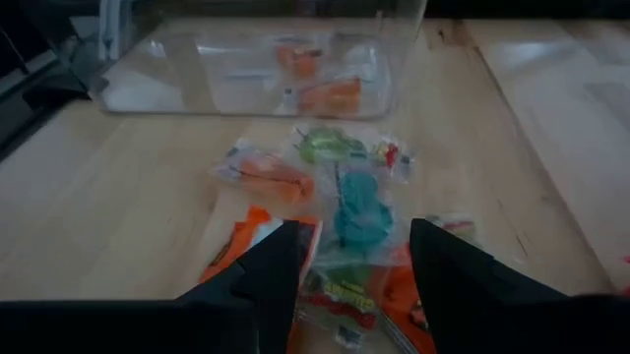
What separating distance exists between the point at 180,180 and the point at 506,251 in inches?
6.87

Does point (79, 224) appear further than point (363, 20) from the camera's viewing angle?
No

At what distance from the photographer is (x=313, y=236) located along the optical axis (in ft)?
0.448

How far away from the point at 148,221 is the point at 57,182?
7.3 centimetres

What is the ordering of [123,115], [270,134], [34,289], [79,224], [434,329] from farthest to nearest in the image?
[123,115]
[270,134]
[79,224]
[34,289]
[434,329]

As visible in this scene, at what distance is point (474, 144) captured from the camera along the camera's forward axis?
0.201 metres

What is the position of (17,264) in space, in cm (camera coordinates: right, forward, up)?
(-14.2, 15.0, -4.1)

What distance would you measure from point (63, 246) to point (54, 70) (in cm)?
19.8

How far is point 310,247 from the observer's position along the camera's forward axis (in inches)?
5.21

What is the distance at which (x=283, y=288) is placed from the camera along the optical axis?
0.082 metres

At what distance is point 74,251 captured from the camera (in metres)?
0.153

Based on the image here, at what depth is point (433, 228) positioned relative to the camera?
0.095 m

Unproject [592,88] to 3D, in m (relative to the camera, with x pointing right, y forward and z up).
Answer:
(0.210, 0.242, 0.068)

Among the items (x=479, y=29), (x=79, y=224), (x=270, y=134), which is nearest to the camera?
(x=79, y=224)

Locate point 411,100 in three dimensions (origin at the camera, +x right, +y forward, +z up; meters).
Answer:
(0.070, 0.238, 0.058)

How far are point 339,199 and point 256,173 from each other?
0.053 metres

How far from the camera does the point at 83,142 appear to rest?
0.214m

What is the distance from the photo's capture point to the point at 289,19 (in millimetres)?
357

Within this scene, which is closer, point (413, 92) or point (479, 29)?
point (413, 92)

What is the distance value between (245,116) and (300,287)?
146 mm

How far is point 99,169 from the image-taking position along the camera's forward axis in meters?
0.194

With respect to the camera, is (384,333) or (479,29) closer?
(384,333)

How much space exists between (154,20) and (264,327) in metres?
0.385
